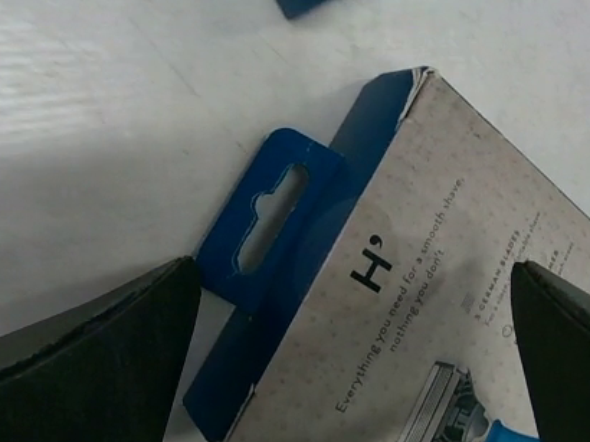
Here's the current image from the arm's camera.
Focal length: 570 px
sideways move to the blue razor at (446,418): 26 mm to the right
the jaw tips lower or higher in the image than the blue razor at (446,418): higher
